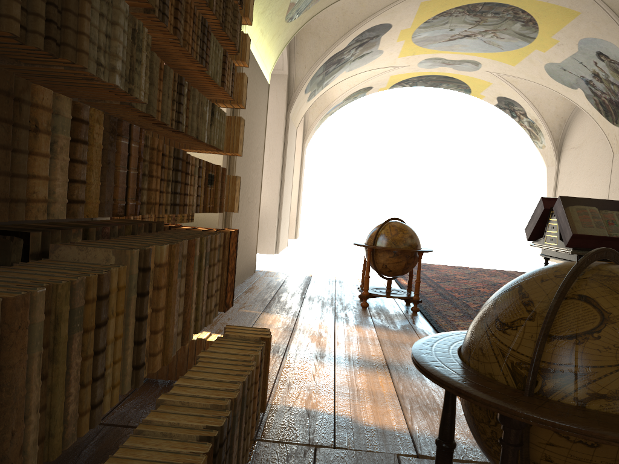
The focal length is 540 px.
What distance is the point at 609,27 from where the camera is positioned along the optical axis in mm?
14229

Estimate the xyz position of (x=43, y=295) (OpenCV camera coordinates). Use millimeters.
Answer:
(-714, 142, 1437)

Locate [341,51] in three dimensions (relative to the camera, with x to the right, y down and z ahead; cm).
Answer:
(96, -569, 1594)

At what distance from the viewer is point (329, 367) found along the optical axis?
5075 millimetres

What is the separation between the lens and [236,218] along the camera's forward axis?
8.77m

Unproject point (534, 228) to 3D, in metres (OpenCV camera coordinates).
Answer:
(3.73, -0.23, 8.89)

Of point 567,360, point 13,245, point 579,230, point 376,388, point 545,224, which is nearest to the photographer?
point 567,360

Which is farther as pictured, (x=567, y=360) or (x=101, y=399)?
(x=101, y=399)

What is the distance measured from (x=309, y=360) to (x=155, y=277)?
3.11 meters

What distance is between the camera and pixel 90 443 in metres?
3.17

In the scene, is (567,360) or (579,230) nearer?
(567,360)

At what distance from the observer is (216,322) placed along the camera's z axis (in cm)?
652

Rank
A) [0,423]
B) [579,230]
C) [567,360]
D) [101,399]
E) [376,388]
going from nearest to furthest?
[0,423] < [567,360] < [101,399] < [376,388] < [579,230]

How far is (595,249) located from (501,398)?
0.68 metres

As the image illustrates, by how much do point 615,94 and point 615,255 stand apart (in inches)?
699

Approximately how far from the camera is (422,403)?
4305 millimetres

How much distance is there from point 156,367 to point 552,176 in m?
24.4

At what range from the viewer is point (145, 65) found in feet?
6.32

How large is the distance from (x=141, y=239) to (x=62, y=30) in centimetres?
143

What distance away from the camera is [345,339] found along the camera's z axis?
6260 mm

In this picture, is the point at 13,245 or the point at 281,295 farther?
the point at 281,295

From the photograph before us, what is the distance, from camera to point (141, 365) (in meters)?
2.22

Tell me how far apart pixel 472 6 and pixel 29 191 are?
16.1 m
